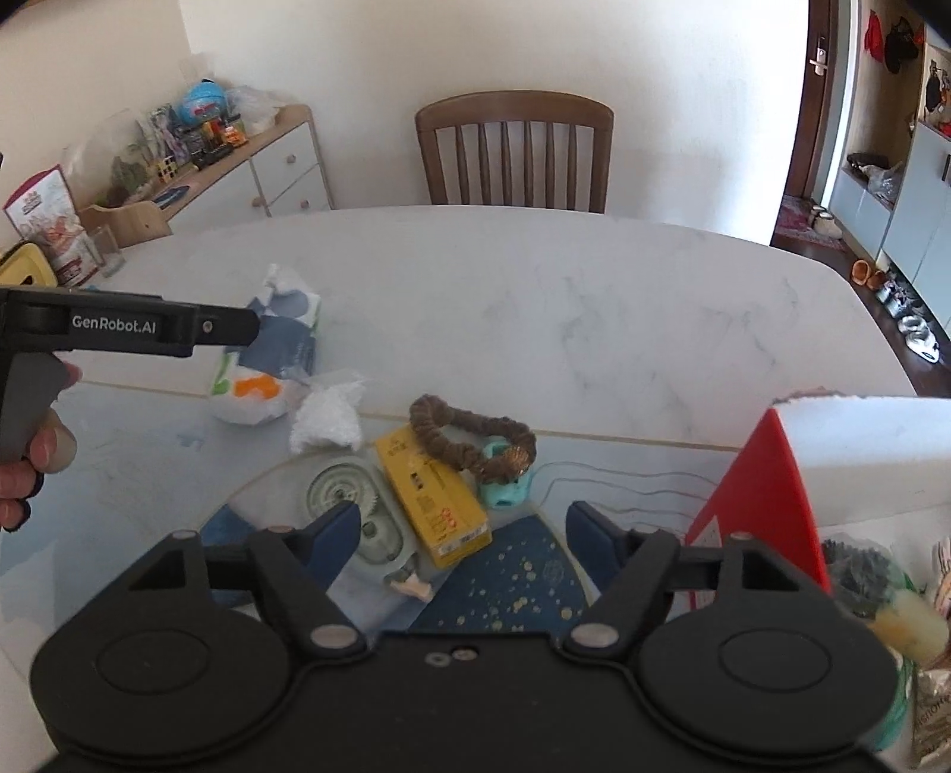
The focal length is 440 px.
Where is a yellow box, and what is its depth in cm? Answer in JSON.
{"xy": [430, 506], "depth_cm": 20.5}
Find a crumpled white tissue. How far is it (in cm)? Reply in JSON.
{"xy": [329, 412], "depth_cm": 25.9}
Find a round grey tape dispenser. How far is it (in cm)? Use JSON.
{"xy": [380, 514], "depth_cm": 22.4}
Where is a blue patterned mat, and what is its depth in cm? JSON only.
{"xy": [523, 582], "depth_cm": 20.7}
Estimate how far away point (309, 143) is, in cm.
97.7
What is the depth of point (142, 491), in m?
0.26
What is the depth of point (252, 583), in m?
0.08
